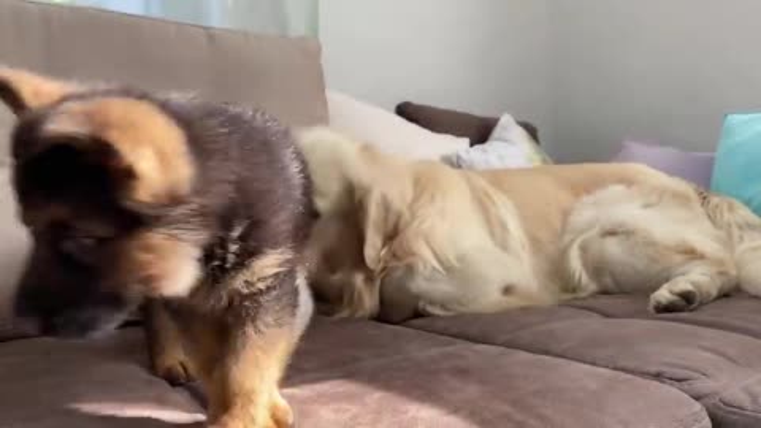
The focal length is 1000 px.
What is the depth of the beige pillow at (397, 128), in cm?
239.5
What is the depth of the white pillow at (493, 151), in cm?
277.1
